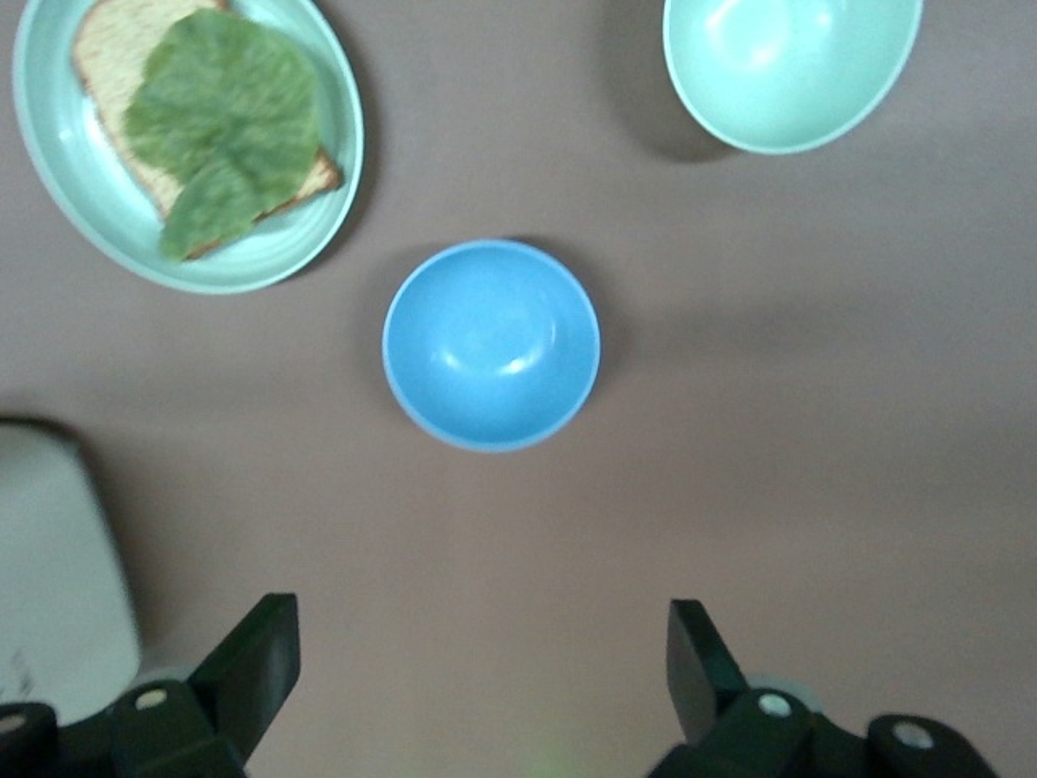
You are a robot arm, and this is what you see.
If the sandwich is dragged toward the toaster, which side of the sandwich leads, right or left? left
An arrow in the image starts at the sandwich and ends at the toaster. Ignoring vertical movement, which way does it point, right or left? left
